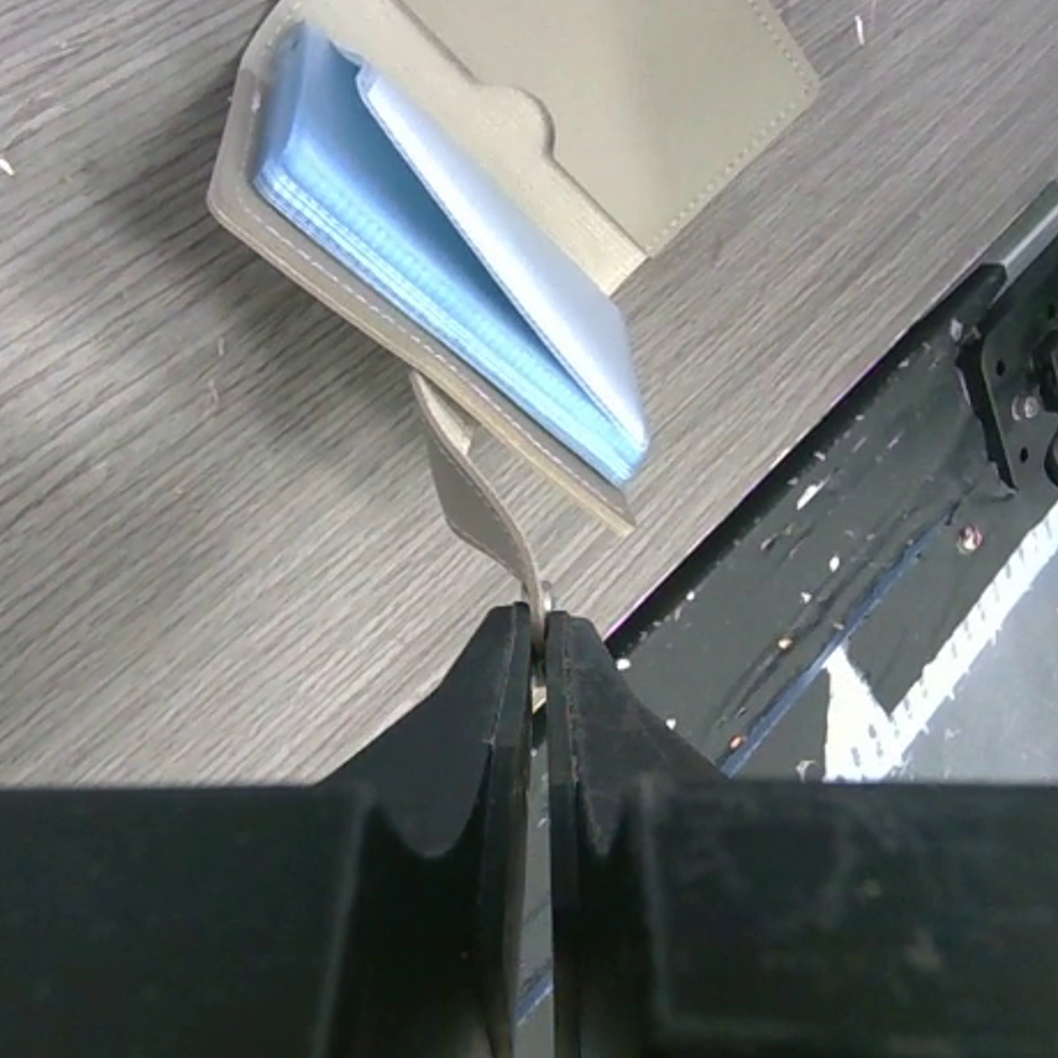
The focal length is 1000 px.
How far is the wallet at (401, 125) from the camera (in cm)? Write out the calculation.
Physical size: about 11.0 cm
Edge pixels: (243, 58), (669, 239)
Size in pixels = sqrt((669 - 243)^2 + (239 - 58)^2) = 463 px
Distance = focal length * physical size / size in pixels = 1000 * 11.0 / 463 = 23.8 cm
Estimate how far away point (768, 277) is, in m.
0.300
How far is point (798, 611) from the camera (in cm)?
33.0
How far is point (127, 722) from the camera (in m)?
0.204
